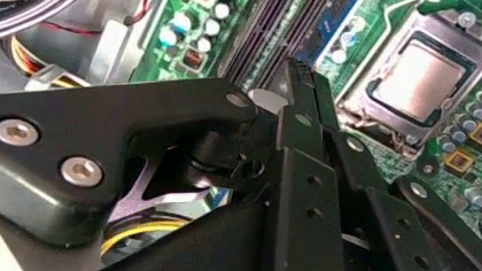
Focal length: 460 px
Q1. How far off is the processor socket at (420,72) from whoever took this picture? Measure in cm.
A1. 20.8 cm

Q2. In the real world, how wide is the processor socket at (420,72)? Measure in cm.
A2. 6.5 cm

